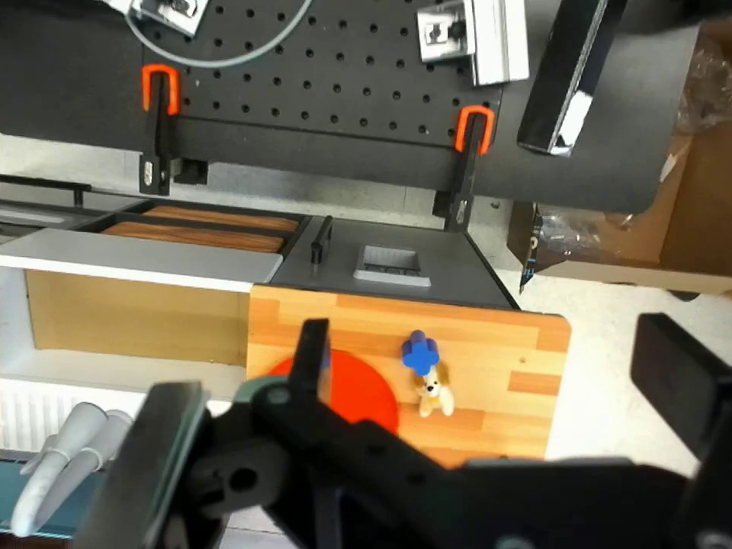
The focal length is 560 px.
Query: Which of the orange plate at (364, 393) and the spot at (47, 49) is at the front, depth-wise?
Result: The spot at (47, 49)
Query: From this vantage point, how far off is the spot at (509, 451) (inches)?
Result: 28.3 inches
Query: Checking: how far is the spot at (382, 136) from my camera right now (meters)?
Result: 0.494 meters
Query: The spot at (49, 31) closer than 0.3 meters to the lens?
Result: No
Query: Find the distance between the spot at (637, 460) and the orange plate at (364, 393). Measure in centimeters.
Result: 98.8 centimeters
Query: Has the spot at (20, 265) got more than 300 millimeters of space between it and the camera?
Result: Yes
